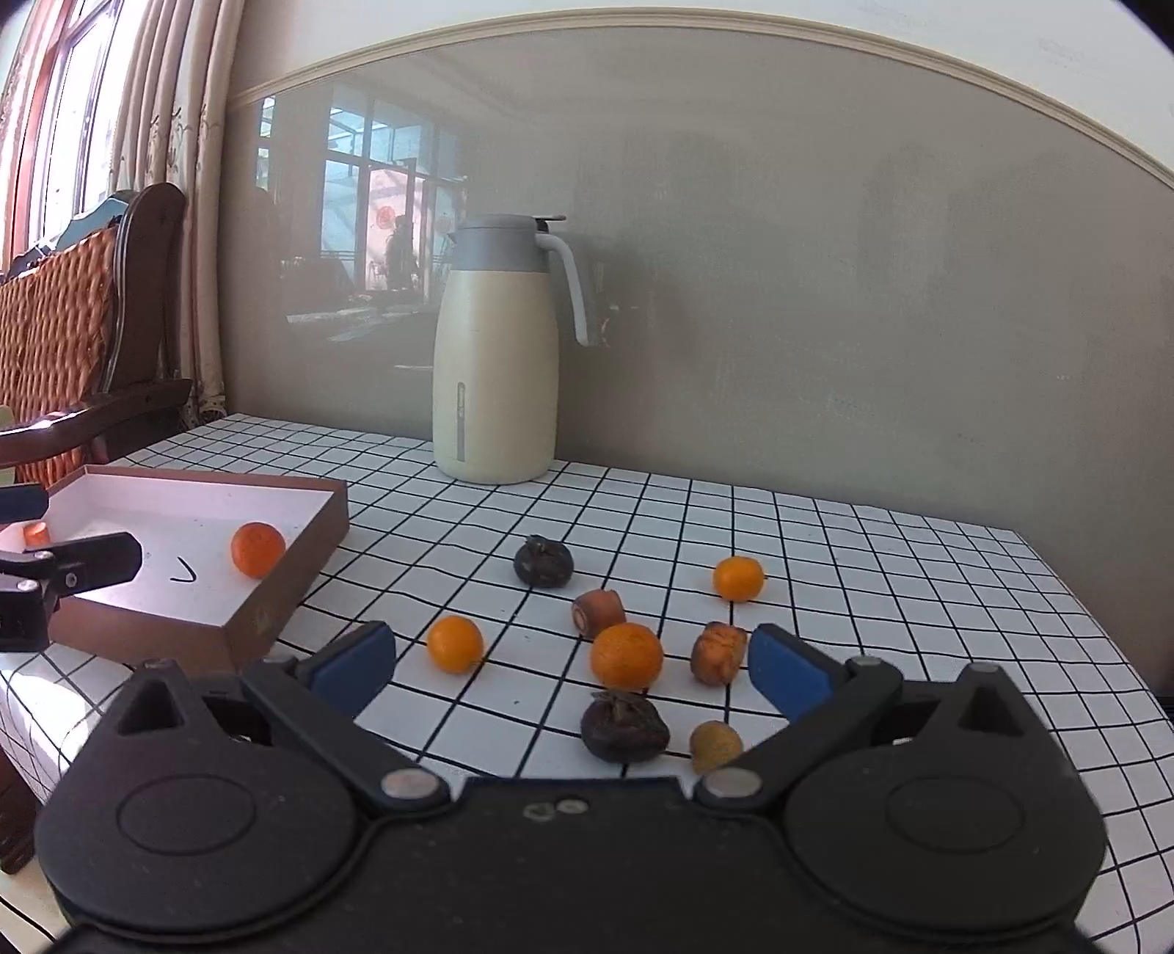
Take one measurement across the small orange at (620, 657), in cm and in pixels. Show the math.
Actual size ≈ 3.9 cm
Edge pixels: (590, 657), (662, 657)
Apparent size = 662 - 590 = 72 px
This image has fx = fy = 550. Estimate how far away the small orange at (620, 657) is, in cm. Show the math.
Depth = focal length * actual size / apparent size = 550 * 3.9 / 72 = 29.8 cm
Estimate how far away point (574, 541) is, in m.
0.455
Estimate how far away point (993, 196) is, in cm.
41.3
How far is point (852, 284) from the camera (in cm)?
50.8
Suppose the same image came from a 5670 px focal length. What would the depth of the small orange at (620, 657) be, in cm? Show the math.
Depth = focal length * actual size / apparent size = 5670 * 3.9 / 72 = 307.1 cm
